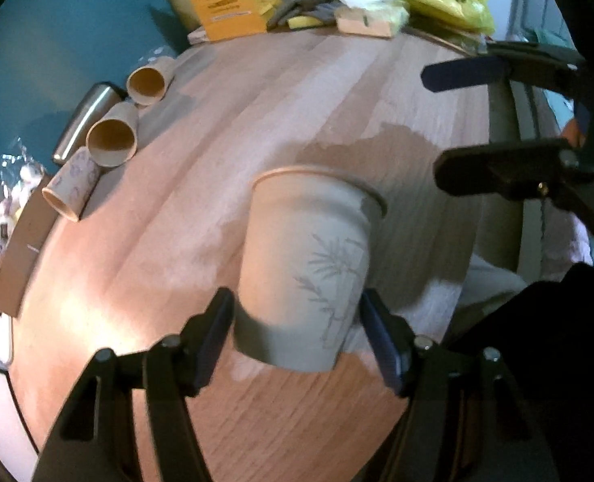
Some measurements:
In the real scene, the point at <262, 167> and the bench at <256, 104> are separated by 9.8 cm, point to point.
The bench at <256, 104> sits 23.7 cm from the camera.
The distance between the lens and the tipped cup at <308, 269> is 9.3 cm.
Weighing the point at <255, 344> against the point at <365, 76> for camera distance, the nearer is the point at <255, 344>.
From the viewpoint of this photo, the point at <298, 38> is 30.0 cm away.
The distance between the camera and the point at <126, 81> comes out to 33.1 cm.
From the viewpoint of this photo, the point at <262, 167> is 19.7 cm away.
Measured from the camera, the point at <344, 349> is 13.2 cm away.
